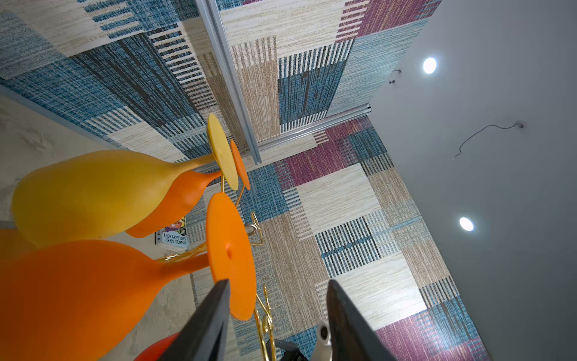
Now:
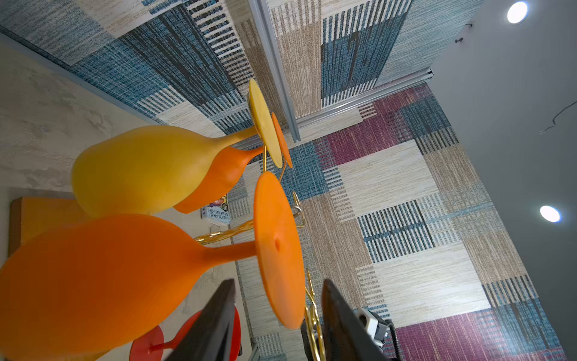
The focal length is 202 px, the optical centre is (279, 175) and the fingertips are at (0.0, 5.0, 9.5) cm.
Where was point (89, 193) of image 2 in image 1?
[32, 221]
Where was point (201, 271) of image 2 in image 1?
[158, 287]
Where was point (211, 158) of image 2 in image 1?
[170, 182]
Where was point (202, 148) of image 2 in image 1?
[160, 172]
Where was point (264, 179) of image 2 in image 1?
[216, 197]
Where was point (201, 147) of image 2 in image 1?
[159, 171]
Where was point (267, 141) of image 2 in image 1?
[223, 167]
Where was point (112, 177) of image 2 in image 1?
[62, 202]
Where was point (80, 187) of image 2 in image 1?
[21, 215]
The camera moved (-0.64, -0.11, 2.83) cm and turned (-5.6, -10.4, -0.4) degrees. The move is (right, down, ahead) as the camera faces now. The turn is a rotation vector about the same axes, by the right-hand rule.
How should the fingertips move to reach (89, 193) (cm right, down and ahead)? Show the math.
Match in image 1: (32, 221)
Lens distortion: small
Corrected for the turn = (32, 221) rotated by (5.6, 10.4, 0.4) degrees = (110, 193)
Shift in x = 110 - 89 = 21 px
Pixels from centre = 110 - 279 = -169 px
Depth = (focal length × move right - pixels from centre × move ahead) / shift = (202 × (-0.64) - (-169) × 2.83) / 21 = (-129.28 - (-478.27)) / 21 = 348.99 / 21 = 16.6 cm
Right of the camera = (x - centre x) × depth / focal length = (89 - 279) × 16.6 / 202 = -15.6 cm
Down from the camera = (y - centre y) × depth / focal length = (193 - 175) × 16.6 / 202 = 1.5 cm
Offset = (right, down, depth) - fingertips = (-15.6, 1.5, 16.6) - (0.0, 5.0, 9.5) = (-15.6, -3.5, 7.1) cm
Between the fingers? no
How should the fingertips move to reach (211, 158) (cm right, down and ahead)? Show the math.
Match in image 1: (170, 182)
Lens distortion: small
Corrected for the turn = (170, 182) rotated by (5.6, 10.4, 0.4) degrees = (213, 162)
Shift in y = 162 - 158 = 4 px, too small to triangulate
Depth by eye ≈ 18.9 cm
Right of the camera = (x - centre x) × depth / focal length = (211 - 279) × 18.9 / 202 = -6.4 cm
Down from the camera = (y - centre y) × depth / focal length = (158 - 175) × 18.9 / 202 = -1.6 cm
Offset = (right, down, depth) - fingertips = (-6.4, -1.6, 18.9) - (0.0, 5.0, 9.5) = (-6.4, -6.6, 9.4) cm
Between the fingers? no
